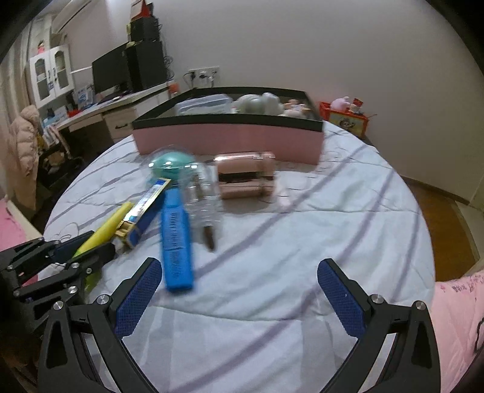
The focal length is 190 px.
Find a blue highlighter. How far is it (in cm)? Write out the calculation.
Position in the image: (175, 224)
Edges: (161, 240), (190, 238)
Apparent size = √((190 − 161)² + (240 − 238)²) = 29 px
True size ≈ 2.2 cm
Distance = focal length × true size / apparent size = 190 × 2.2 / 29 = 14.4 cm
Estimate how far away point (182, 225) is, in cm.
14.7
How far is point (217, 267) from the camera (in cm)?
12.9
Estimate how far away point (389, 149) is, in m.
1.133
